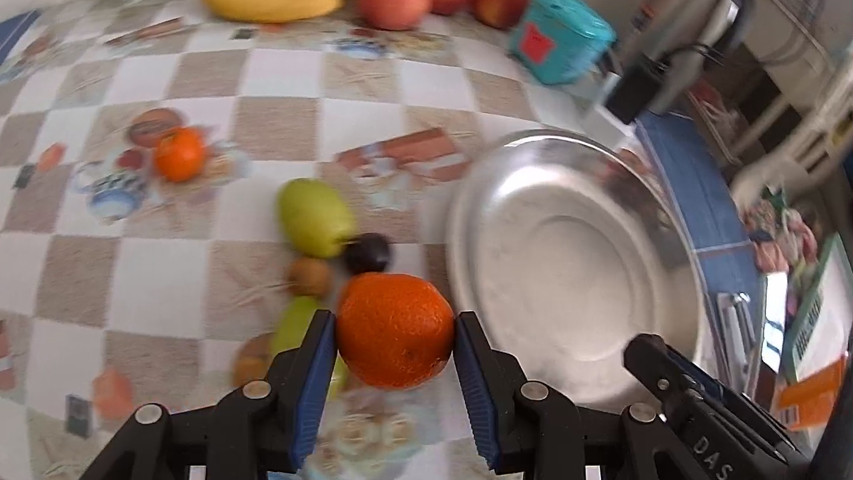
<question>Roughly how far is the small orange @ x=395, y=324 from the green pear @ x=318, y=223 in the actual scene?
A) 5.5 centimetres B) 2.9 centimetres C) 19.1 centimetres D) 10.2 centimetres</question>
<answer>D</answer>
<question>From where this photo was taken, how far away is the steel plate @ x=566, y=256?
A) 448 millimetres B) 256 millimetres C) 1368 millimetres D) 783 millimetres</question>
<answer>B</answer>
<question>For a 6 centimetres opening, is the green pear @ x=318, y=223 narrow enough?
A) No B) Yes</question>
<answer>B</answer>
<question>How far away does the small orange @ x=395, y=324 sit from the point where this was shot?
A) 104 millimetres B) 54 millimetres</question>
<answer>A</answer>
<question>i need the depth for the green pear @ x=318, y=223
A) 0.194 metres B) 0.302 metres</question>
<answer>A</answer>
